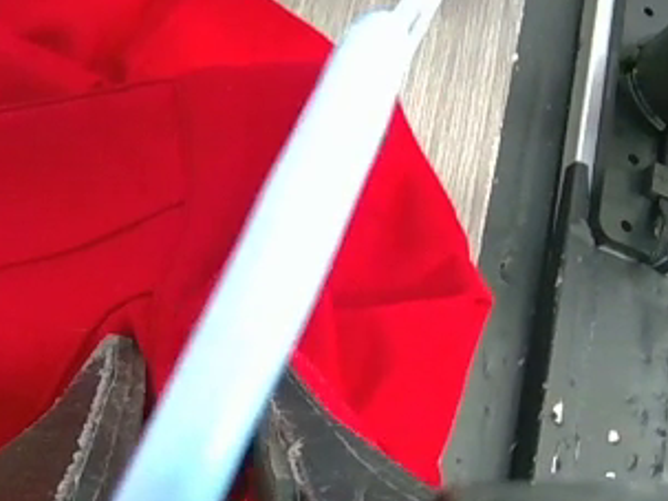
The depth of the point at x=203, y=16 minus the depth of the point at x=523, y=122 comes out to -79 millimeters.
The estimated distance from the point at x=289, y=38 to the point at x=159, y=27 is 63 millimeters.
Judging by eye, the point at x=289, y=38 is 403 millimeters from the camera.
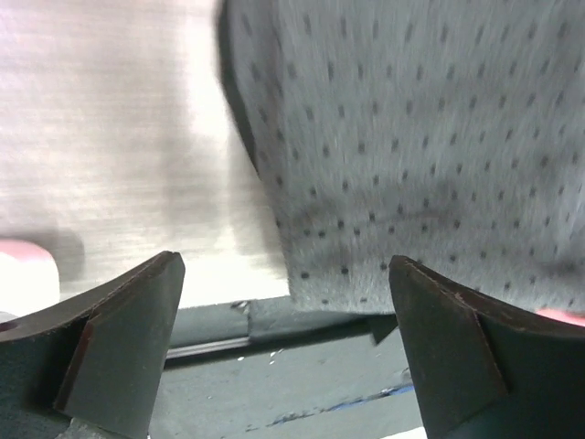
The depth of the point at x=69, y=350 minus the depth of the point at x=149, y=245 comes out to -129 millimeters.
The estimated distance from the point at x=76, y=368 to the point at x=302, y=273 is 149 millimeters.
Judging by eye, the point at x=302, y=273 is 215 millimeters from the camera.
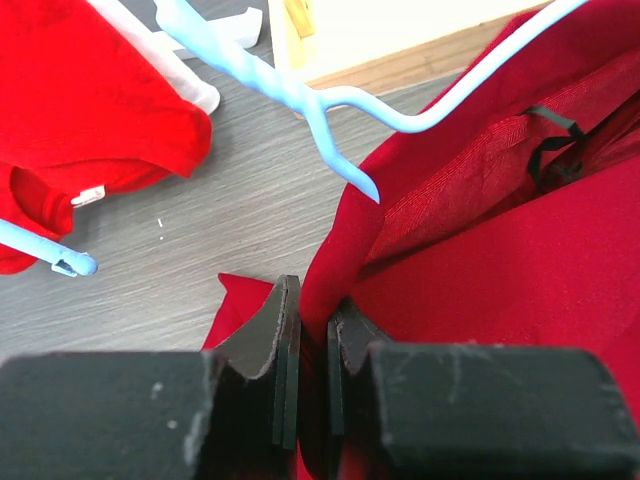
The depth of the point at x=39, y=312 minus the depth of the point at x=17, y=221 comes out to 84 millimeters.
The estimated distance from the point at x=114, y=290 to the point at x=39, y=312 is 105 millimeters.
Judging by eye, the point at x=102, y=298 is 407 millimeters from the camera.
